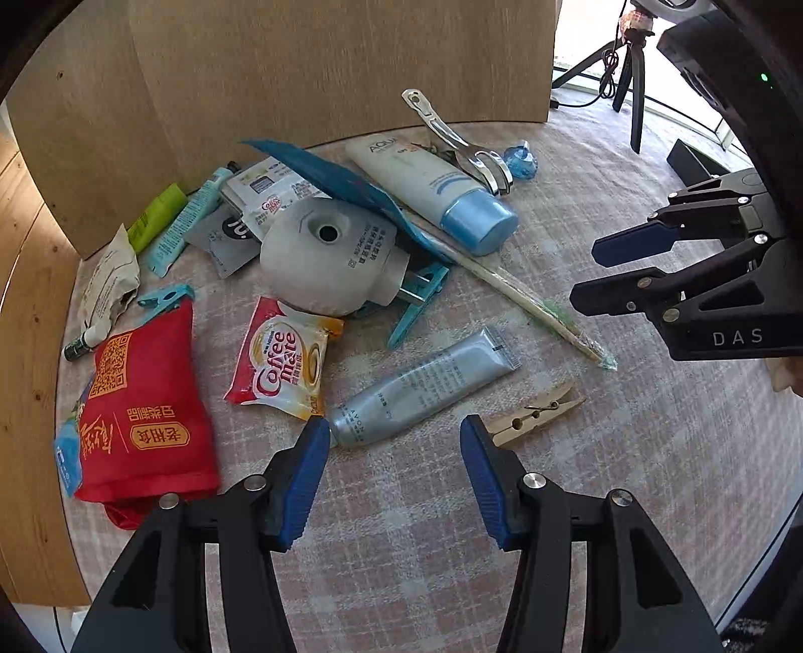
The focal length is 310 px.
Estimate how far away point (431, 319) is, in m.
0.163
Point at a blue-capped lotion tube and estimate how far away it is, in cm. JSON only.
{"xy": [439, 191], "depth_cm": 16.4}
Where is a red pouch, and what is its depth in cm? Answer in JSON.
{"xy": [143, 422], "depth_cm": 10.7}
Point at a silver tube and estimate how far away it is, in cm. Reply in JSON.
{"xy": [397, 402], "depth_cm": 13.8}
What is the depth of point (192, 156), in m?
0.188
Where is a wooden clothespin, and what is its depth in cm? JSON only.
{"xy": [539, 411], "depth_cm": 13.3}
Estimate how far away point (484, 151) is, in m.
0.172
